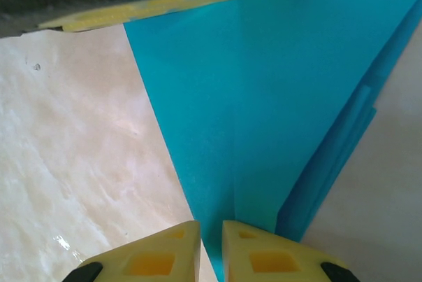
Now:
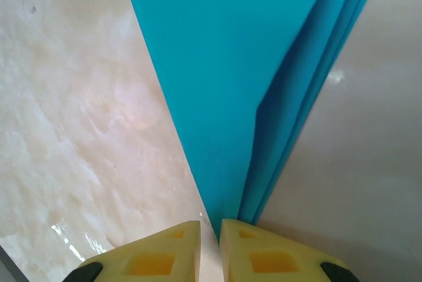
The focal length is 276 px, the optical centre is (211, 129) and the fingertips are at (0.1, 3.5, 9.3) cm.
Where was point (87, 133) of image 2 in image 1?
[96, 196]
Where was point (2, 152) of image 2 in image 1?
[0, 197]
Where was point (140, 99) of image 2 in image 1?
[154, 176]
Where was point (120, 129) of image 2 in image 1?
[132, 200]
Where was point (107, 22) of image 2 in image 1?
[120, 96]
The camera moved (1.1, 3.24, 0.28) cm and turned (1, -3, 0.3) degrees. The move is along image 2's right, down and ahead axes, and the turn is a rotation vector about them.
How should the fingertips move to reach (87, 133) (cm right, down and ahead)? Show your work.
Same point in image 1: (96, 196)
Lens distortion: small
With the camera's turn undone = (96, 196) rotated by (-1, 3, -0.3) degrees = (113, 200)
Shift in y = 200 - 133 = 67 px
Pixels from centre = 200 - 129 = 71 px
Depth = (focal length * move down - pixels from centre * move ahead) / shift = (276 * 3.24 - 71 * 0.28) / 67 = (894.24 - 19.88) / 67 = 874.36 / 67 = 13.1 cm
Right of the camera = (x - centre x) * depth / focal length = (87 - 211) * 13.1 / 276 = -5.9 cm
Down from the camera = (y - centre y) * depth / focal length = (133 - 129) * 13.1 / 276 = 0.2 cm
Offset = (right, down, depth) - fingertips = (-5.9, 0.2, 13.1) - (0.1, 3.5, 9.3) = (-6.0, -3.3, 3.8) cm
Would the fingertips close on that exact spot? no
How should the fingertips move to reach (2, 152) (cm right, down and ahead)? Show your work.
Same point in image 1: (0, 197)
Lens distortion: small
With the camera's turn undone = (0, 197) rotated by (-1, 3, -0.3) degrees = (22, 201)
Shift in y = 201 - 152 = 49 px
Pixels from centre = 201 - 129 = 72 px
Depth = (focal length * move down - pixels from centre * move ahead) / shift = (276 * 3.24 - 72 * 0.28) / 49 = (894.24 - 20.16) / 49 = 874.08 / 49 = 17.8 cm
Right of the camera ~ -13.7 cm
Down from the camera ~ 1.5 cm
Offset = (right, down, depth) - fingertips = (-13.7, 1.5, 17.8) - (0.1, 3.5, 9.3) = (-13.8, -2.0, 8.5) cm
Would the fingertips close on that exact spot? no
